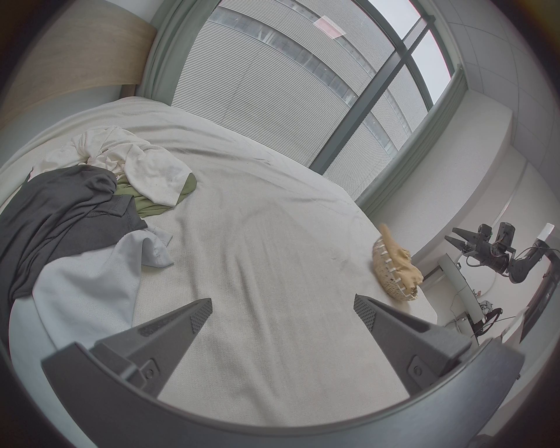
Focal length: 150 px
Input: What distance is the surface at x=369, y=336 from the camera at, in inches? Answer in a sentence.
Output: The distance between the lens and the surface at x=369, y=336 is 10.0 in.
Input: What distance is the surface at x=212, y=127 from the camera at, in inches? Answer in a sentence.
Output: The distance between the lens and the surface at x=212, y=127 is 28.0 in.
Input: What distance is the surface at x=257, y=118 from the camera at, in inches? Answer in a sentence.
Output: The distance between the lens and the surface at x=257, y=118 is 39.6 in.
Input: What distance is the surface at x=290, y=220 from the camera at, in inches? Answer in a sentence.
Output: The distance between the lens and the surface at x=290, y=220 is 16.7 in.
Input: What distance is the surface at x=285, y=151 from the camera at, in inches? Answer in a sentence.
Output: The distance between the lens and the surface at x=285, y=151 is 49.2 in.
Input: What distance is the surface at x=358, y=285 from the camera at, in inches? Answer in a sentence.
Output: The distance between the lens and the surface at x=358, y=285 is 14.4 in.
